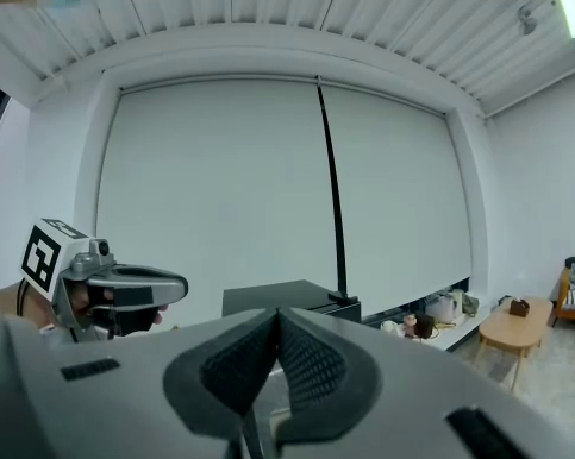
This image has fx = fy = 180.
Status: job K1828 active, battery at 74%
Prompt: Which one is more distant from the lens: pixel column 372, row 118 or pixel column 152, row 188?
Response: pixel column 372, row 118

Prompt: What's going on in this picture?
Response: A hand holds a gripper device with a black and white square marker on it, in a white room with large pale blinds, seen from just behind another gripper's jaws.

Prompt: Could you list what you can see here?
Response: Gripper devices, black box, window blinds, wooden table, assorted small items

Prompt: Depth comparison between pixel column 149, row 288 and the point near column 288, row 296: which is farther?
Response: the point near column 288, row 296

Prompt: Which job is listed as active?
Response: K1828

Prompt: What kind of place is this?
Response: It's an indoor room with white walls and a ribbed white ceiling.

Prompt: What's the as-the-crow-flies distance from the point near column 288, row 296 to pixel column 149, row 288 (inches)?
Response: ~19.9 inches

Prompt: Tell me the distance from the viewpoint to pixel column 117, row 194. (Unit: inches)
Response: ~37.2 inches

